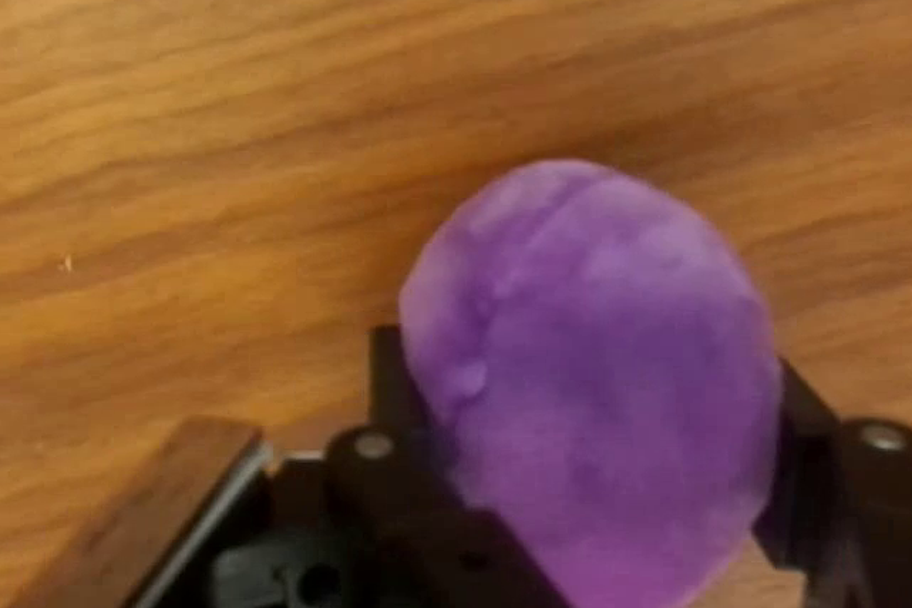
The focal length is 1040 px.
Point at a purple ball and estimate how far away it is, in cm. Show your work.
Position in the image: (586, 325)
Edges: (446, 222), (751, 523)
Size in pixels = sqrt((751 - 446)**2 + (523 - 222)**2) = 429 px
Real size ~ 6.0 cm
Depth = focal length * real size / size in pixels = 1040 * 6.0 / 429 = 14.5 cm
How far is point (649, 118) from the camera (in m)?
0.19
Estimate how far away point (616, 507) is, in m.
0.14
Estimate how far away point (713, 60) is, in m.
0.19
